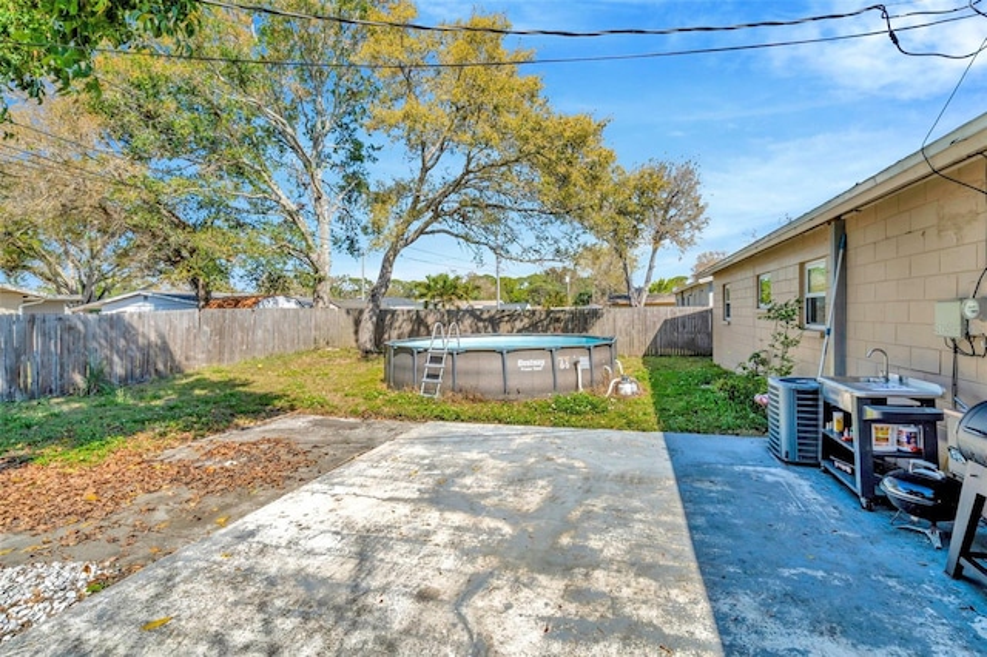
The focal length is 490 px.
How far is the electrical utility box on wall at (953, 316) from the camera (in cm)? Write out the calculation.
Edges: (950, 299), (950, 338)
Physical size ≈ 27.5 cm
Size in pixels = 338 − 299 = 39 px
Distance from the camera = focal length × physical size ÷ size in pixels = 490 × 27.5 ÷ 39 = 345.5 cm
